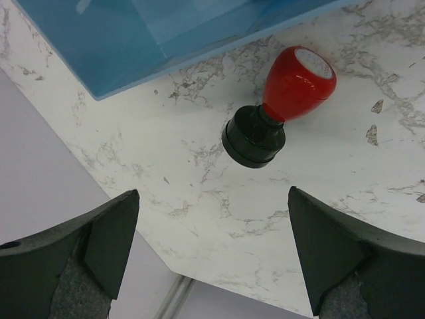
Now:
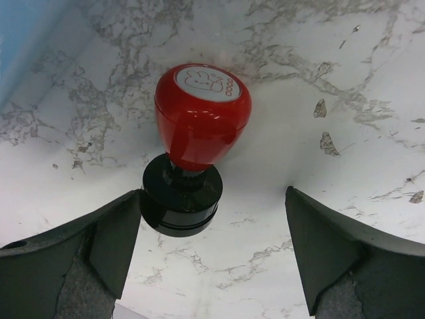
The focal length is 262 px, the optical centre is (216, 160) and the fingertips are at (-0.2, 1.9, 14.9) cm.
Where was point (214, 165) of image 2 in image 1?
[282, 126]
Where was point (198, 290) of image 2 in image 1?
[212, 233]
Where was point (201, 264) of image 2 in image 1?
[227, 209]
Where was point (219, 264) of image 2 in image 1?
[242, 213]
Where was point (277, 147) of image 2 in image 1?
[334, 126]
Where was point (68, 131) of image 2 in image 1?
[183, 68]
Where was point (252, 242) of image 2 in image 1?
[278, 201]
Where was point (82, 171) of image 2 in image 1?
[175, 102]
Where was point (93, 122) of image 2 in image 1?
[206, 67]
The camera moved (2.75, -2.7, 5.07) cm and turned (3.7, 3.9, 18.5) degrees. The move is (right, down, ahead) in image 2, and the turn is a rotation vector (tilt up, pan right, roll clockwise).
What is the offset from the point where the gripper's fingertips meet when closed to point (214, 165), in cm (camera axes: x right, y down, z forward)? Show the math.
Match in image 1: (282, 126)
Lens distortion: small
Corrected for the turn = (282, 126) rotated by (-3.7, -3.9, -18.5) degrees = (252, 127)
Disparity in x = 252 − 214 = 38 px
Pixels from centre = 252 − 216 = 36 px
Depth = (focal length × move right − pixels from centre × move ahead) ÷ disparity = (262 × 2.75 − 36 × 5.07) ÷ 38 = (720.5 − 182.52) ÷ 38 = 537.98 ÷ 38 = 14.2 cm
Right of the camera = (x − centre x) × depth ÷ focal length = (214 − 216) × 14.2 ÷ 262 = -0.1 cm
Down from the camera = (y − centre y) × depth ÷ focal length = (165 − 160) × 14.2 ÷ 262 = 0.3 cm
Offset = (right, down, depth) − fingertips = (-0.1, 0.3, 14.2) − (-0.2, 1.9, 14.9) = (0.1, -1.6, -0.7) cm
Between the fingers? maybe
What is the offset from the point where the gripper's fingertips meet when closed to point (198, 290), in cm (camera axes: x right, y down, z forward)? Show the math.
Match in image 1: (212, 233)
Lens distortion: small
Corrected for the turn = (212, 233) rotated by (-3.7, -3.9, -18.5) degrees = (221, 252)
Disparity in y = 252 − 290 = -38 px
Pixels from centre = 252 − 160 = 92 px
Depth = (focal length × move down − pixels from centre × move ahead) ÷ disparity = (262 × (-2.7) − 92 × 5.07) ÷ (-38) = (-707.4 − 466.44) ÷ (-38) = -1173.84 ÷ (-38) = 30.9 cm
Right of the camera = (x − centre x) × depth ÷ focal length = (198 − 216) × 30.9 ÷ 262 = -2.1 cm
Down from the camera = (y − centre y) × depth ÷ focal length = (290 − 160) × 30.9 ÷ 262 = 15.3 cm
Offset = (right, down, depth) − fingertips = (-2.1, 15.3, 30.9) − (-0.2, 1.9, 14.9) = (-1.9, 13.4, 16.0) cm
Between the fingers? no
